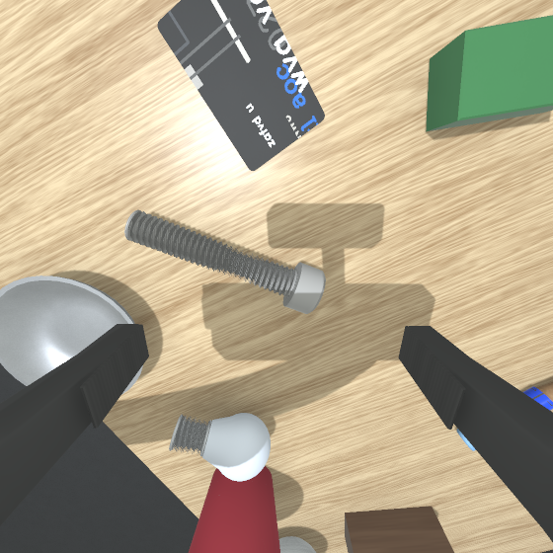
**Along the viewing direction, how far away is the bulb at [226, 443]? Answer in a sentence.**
The distance from the camera to the bulb at [226, 443] is 0.189 m.

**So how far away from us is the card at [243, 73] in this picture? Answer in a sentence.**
The card at [243, 73] has a depth from the camera of 0.139 m.

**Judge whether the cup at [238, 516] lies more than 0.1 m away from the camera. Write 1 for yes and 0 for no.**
1

